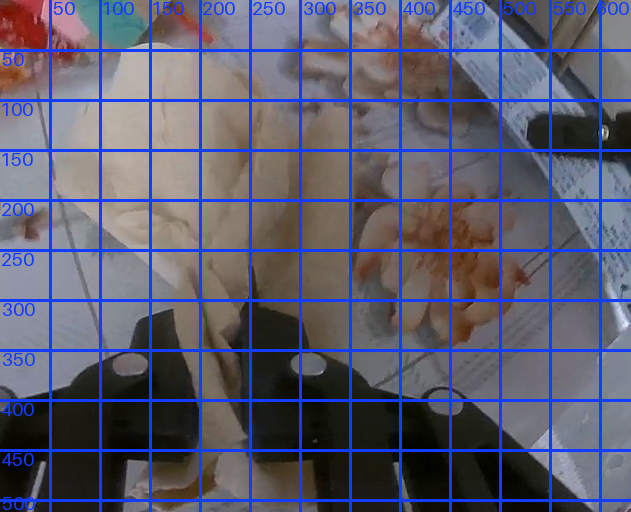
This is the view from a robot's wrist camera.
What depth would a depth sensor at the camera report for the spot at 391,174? 0.198 m
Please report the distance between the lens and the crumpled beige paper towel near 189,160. 0.121 m
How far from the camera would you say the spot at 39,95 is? 0.164 m
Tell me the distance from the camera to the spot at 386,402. 0.081 m
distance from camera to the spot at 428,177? 0.204 m
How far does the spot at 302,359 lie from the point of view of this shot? 0.086 m
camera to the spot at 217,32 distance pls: 0.215 m
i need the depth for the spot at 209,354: 0.088 m
